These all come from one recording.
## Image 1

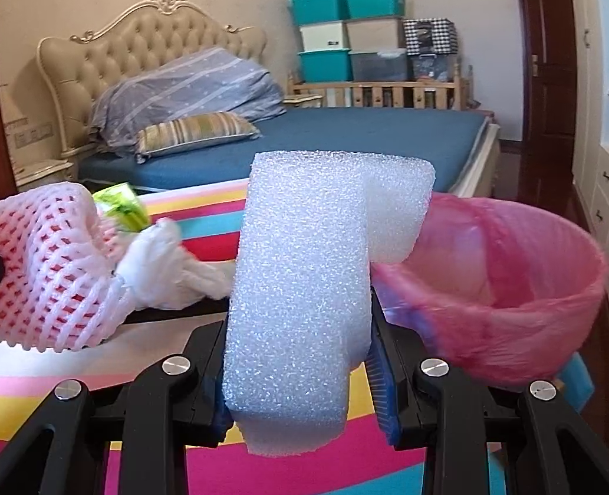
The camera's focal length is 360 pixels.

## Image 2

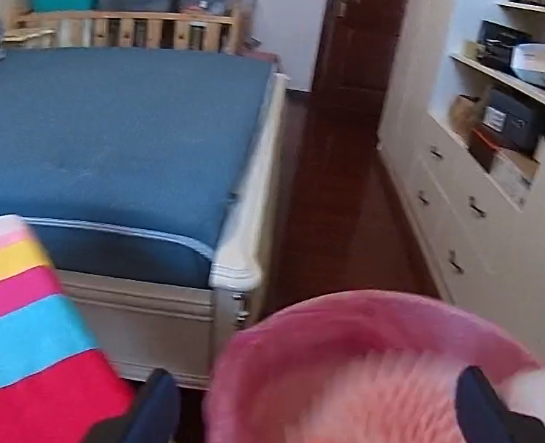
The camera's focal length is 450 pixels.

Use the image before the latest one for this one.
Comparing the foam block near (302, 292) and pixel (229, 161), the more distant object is pixel (229, 161).
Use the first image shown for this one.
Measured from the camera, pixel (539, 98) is 2.86 metres away.
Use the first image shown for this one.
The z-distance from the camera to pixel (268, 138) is 1.56 metres.
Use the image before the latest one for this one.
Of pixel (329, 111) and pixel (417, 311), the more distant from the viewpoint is pixel (329, 111).
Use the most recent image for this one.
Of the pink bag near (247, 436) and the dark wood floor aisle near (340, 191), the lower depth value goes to the pink bag.
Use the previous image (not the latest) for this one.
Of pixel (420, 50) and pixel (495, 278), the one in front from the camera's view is pixel (495, 278).
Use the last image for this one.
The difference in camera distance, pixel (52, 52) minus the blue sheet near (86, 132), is 0.91 metres.
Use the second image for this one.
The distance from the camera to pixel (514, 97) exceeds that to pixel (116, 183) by 0.47 metres.
